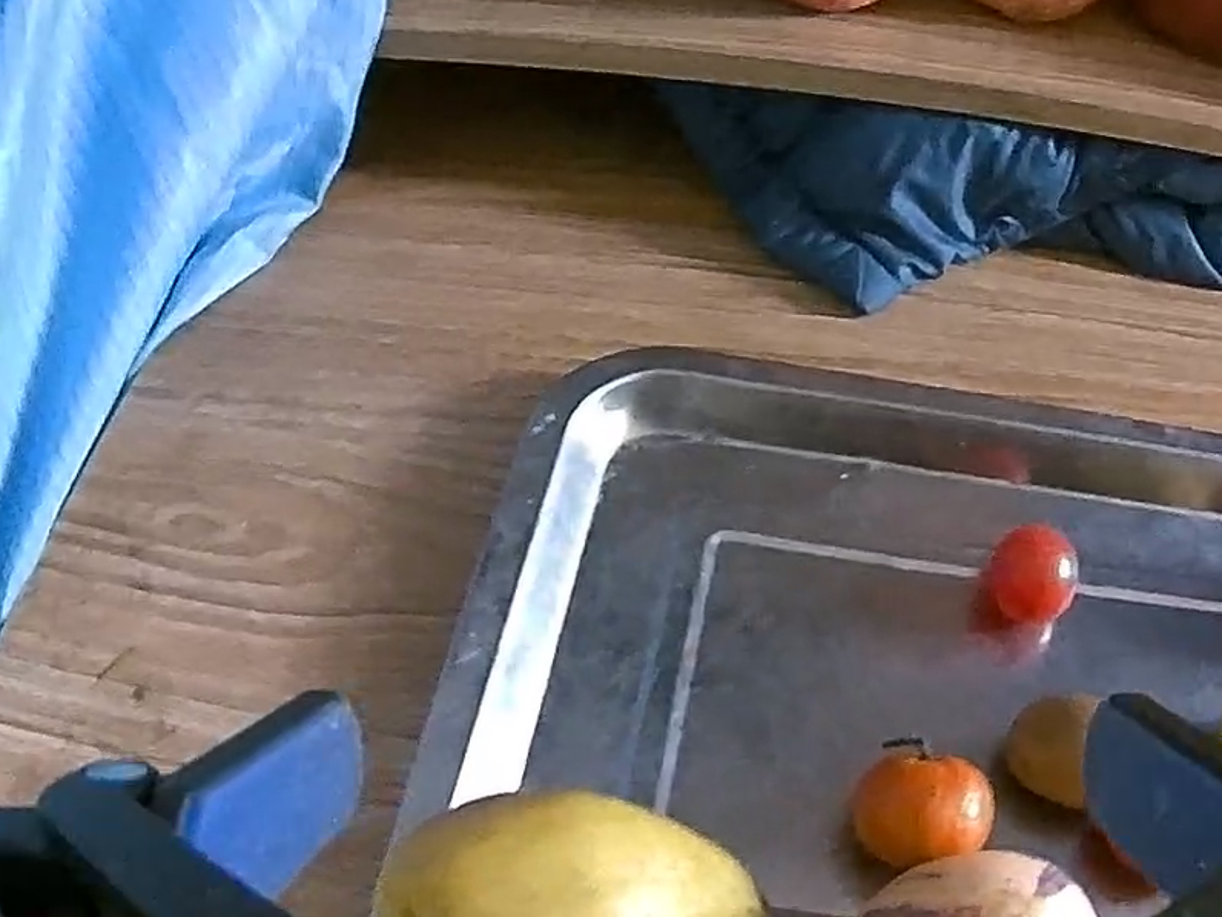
Q: If this photo were printed on thin paper and viewed through the back against a light, would the red cherry tomato at (1032, 570) appear to the right or left of the yellow pear at (538, 896)?
A: Left.
Q: Sweeping the gripper from the image's left edge toward its right edge, which object does it meet first, the yellow pear at (538, 896) or the red cherry tomato at (1032, 570)?
A: The yellow pear.
Q: If the image is read out row by row starting from the top, is the red cherry tomato at (1032, 570) reached after the yellow pear at (538, 896)?
A: No.
